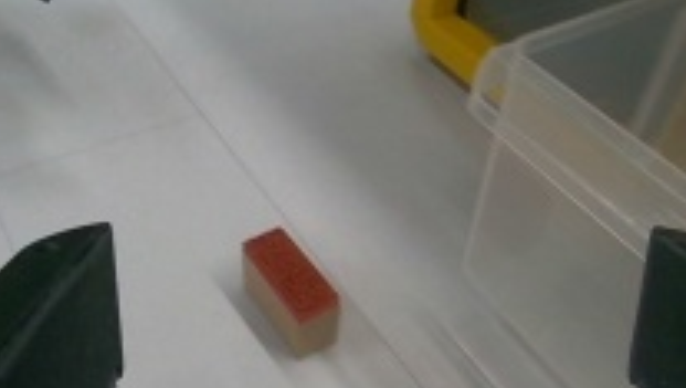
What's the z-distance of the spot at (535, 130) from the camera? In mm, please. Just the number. 164
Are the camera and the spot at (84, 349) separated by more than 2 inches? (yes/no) Yes.
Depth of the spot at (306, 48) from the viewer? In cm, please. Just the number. 35.7
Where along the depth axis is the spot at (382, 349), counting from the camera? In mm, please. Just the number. 232
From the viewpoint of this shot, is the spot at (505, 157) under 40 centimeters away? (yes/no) Yes.
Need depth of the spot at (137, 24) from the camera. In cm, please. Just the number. 36.1
